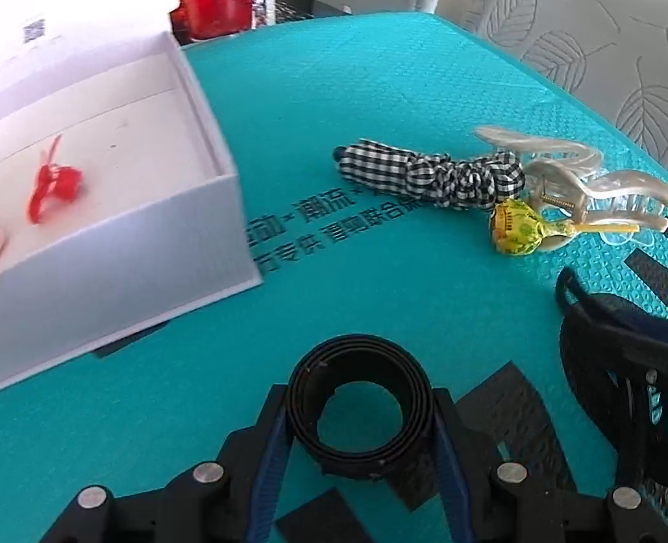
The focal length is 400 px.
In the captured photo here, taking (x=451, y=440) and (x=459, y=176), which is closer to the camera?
(x=451, y=440)

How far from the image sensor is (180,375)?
5.58 inches

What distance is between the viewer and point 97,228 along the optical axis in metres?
0.112

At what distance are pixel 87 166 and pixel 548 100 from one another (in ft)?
1.220

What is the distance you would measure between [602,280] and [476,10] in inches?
18.96

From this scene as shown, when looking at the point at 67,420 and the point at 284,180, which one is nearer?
the point at 67,420

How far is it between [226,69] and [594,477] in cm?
37.5

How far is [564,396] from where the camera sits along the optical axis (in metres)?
0.138

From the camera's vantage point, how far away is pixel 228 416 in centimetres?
13.2

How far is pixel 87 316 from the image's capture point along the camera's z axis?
0.133 m

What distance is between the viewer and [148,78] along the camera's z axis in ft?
0.873

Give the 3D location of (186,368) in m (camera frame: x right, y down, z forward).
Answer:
(-0.057, 0.037, 0.143)

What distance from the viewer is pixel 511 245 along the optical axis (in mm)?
173

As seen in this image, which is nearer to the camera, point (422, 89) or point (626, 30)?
point (422, 89)

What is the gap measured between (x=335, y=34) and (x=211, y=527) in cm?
40.3

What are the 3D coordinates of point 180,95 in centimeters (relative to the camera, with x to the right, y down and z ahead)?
(-12.1, -13.9, 27.6)

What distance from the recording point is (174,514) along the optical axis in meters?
0.061

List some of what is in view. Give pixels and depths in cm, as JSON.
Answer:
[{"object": "red clip", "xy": [52, 178], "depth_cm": 18.6}, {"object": "teal mat", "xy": [357, 114], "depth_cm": 26.1}, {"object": "yellow lollipop", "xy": [515, 234], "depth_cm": 16.9}]
